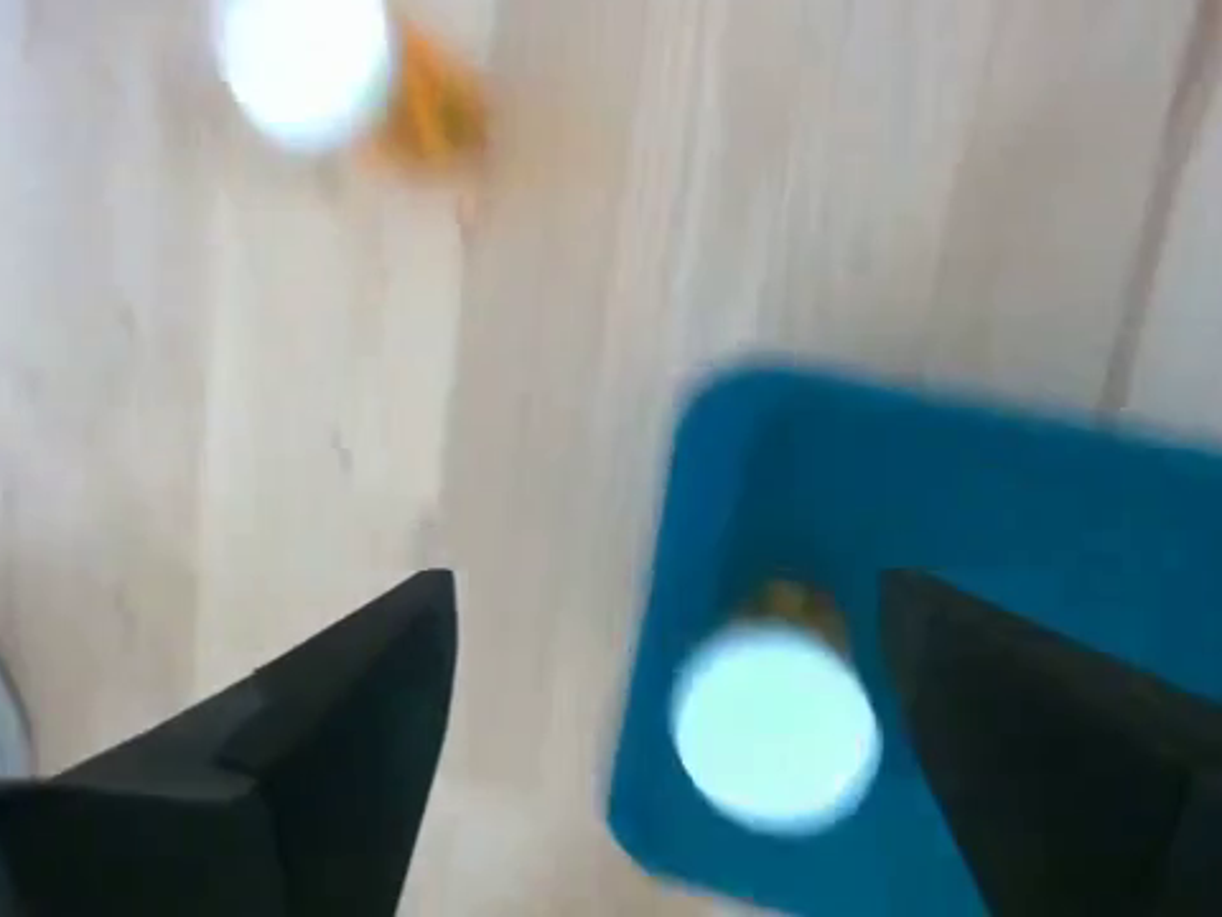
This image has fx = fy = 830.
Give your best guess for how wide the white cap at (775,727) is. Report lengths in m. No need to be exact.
0.04m

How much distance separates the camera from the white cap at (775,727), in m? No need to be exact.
0.18m

